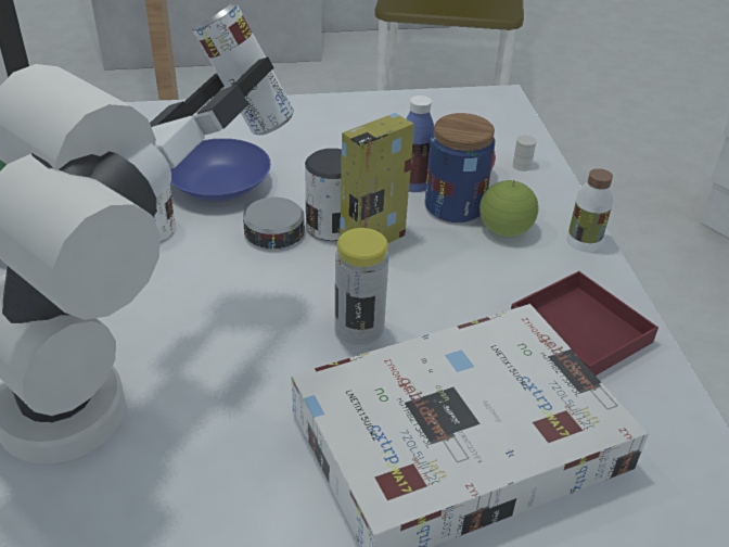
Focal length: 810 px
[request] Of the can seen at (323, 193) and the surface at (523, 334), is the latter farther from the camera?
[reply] No.
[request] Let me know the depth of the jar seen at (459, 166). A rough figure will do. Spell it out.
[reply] One hundred eleven centimetres.
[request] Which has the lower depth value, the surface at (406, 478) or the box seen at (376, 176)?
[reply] The surface at (406, 478).
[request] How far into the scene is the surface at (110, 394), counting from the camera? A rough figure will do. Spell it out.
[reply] Eighty-six centimetres.
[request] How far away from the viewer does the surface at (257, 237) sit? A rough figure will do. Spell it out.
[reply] One hundred ten centimetres.
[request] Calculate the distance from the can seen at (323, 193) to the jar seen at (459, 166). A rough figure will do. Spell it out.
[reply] Nineteen centimetres.
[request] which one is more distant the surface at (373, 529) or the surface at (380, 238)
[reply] The surface at (380, 238).
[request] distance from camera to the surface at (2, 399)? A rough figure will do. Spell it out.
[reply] Eighty-four centimetres.
